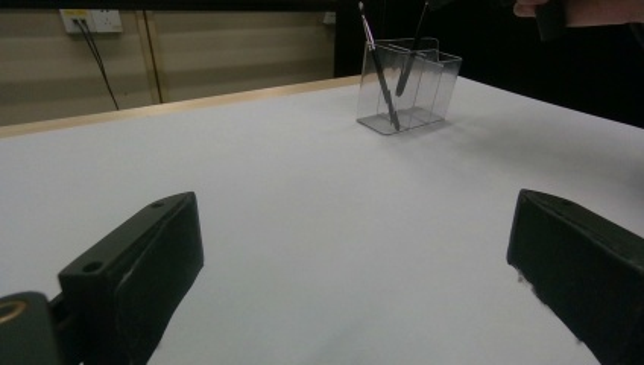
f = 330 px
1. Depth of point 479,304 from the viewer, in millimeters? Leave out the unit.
205
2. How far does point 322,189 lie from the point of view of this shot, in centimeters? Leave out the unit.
29.9
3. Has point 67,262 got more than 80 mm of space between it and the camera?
Yes
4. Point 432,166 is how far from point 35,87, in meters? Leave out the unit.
1.366
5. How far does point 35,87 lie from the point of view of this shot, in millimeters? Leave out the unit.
1112
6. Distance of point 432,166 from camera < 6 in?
No
